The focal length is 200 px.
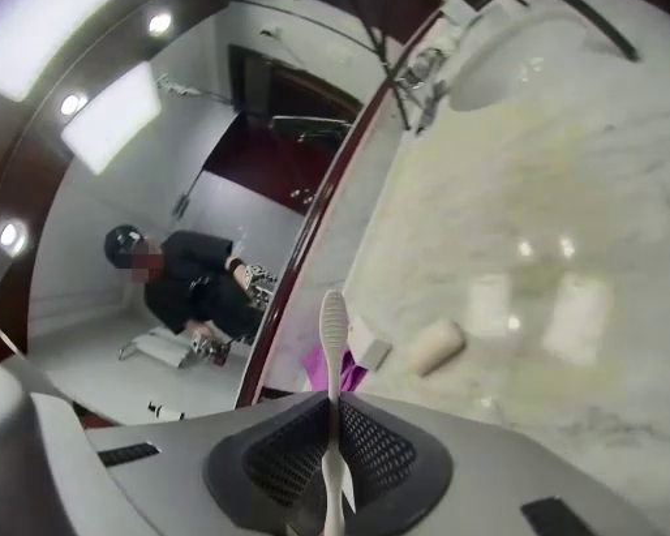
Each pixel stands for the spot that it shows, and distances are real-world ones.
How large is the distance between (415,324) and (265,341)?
28.9 cm

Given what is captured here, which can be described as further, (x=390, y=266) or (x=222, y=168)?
(x=222, y=168)

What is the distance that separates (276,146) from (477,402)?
6.949 ft

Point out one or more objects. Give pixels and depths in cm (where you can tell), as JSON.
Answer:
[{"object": "small beige roll", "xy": [437, 347], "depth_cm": 14.2}, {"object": "white toothbrush", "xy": [333, 382]}, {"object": "pale marble counter", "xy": [570, 215]}]

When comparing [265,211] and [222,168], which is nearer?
[222,168]

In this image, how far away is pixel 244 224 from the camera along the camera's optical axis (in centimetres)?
224.9

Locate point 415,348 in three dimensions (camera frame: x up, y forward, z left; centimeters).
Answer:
(-7.1, 15.9, -7.2)

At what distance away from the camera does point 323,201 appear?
40.8cm

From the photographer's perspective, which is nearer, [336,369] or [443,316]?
[336,369]

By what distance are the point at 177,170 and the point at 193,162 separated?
0.163 m

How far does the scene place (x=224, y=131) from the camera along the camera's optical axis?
159.6 cm

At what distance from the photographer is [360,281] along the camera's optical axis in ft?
1.201

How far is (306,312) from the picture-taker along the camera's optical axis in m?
0.387

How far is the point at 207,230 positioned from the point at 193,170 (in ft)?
2.419

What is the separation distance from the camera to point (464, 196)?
0.206 m

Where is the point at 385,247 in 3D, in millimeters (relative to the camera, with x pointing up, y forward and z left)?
(37, 337, -87)

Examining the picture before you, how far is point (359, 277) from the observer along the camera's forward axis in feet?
1.249

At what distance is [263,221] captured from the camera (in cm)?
232.1
